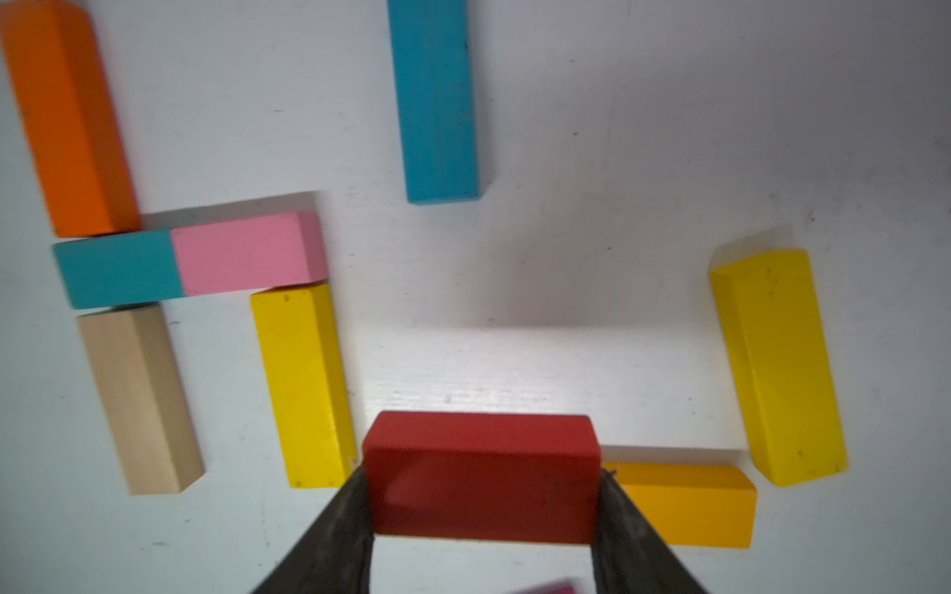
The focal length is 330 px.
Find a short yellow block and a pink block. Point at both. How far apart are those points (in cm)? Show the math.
Short yellow block: pixel (292, 312), depth ≈ 14.3 cm
Pink block: pixel (262, 252), depth ≈ 13.9 cm
Gap in the image plane ≈ 2.6 cm
Depth gap = 14.3 - 13.9 = 0.4 cm
Straight-line distance = sqrt(gap in the image plane^2 + depth gap^2) = sqrt(2.6^2 + 0.4^2) = 2.6 cm
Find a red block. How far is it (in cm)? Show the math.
Location: (490, 477)
Opposite edges: (365, 474), (598, 480)
Apparent span = sqrt((598 - 365)^2 + (480 - 474)^2) = 233 px
Physical span ≈ 5.6 cm
Distance from the camera = focal length * physical span / apparent span = 330 * 5.6 / 233 = 7.9 cm
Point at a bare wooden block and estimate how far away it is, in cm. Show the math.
Location: (124, 335)
Opposite edges: (117, 309), (166, 493)
Apparent span = sqrt((166 - 117)^2 + (493 - 309)^2) = 190 px
Physical span ≈ 8.7 cm
Distance from the camera = focal length * physical span / apparent span = 330 * 8.7 / 190 = 15.1 cm
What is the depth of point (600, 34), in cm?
12.8
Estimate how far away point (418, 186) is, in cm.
12.9
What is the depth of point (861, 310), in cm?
13.8
